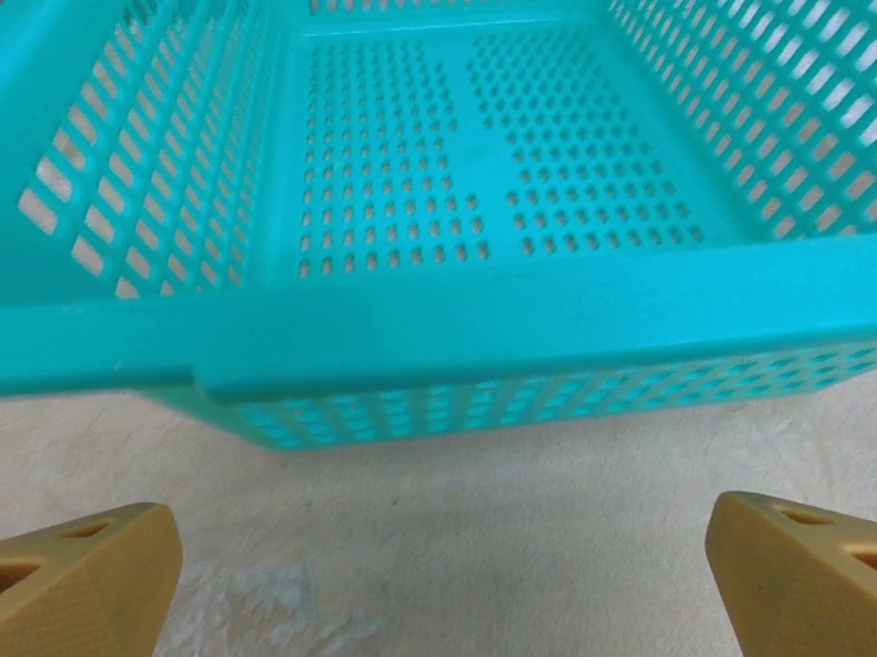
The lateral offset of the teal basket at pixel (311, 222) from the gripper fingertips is 5 cm left.
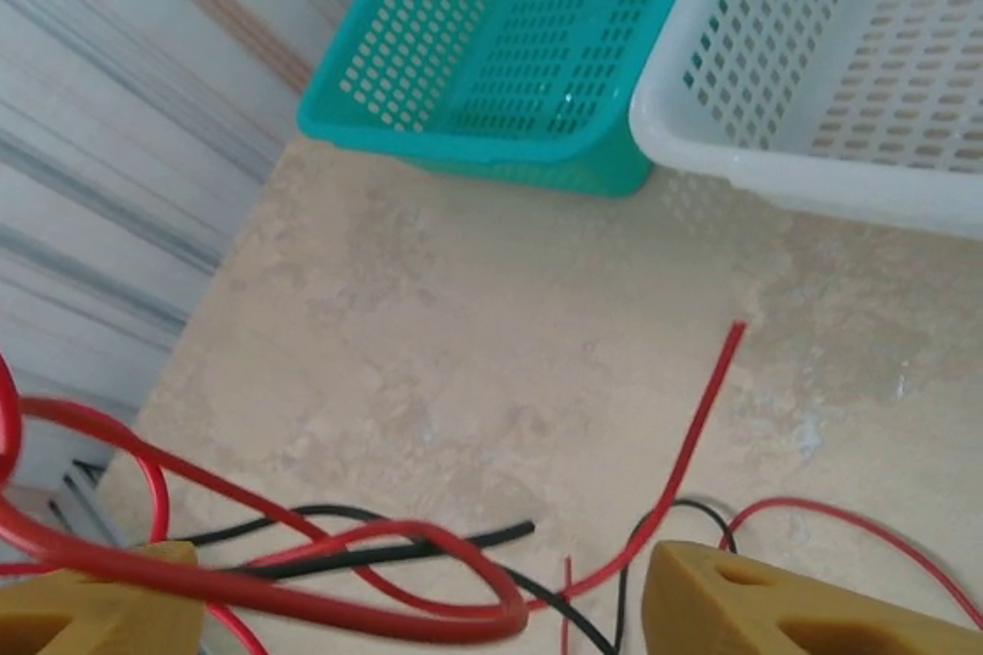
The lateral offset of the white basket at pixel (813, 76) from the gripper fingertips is 21 cm right.
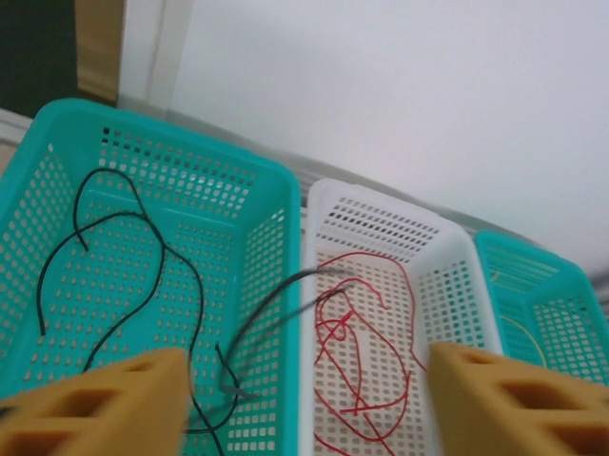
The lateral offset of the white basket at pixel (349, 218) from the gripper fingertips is 6 cm right.
